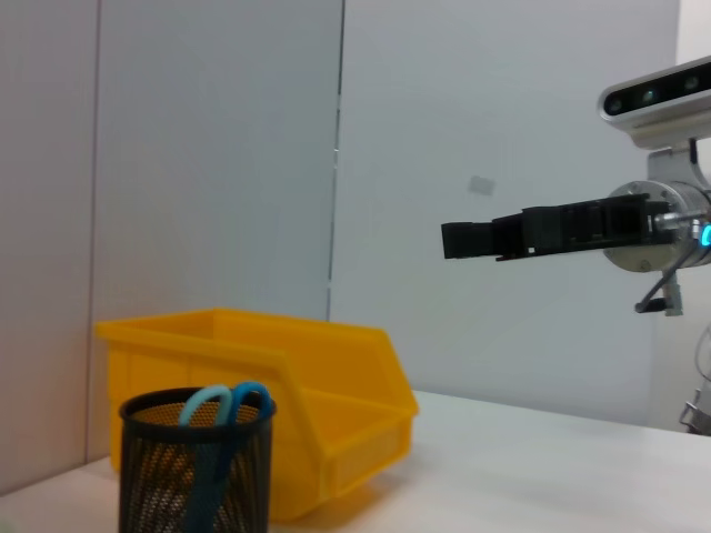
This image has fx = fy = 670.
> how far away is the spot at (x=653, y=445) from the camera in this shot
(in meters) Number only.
0.678
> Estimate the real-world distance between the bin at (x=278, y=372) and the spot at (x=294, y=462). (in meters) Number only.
0.059
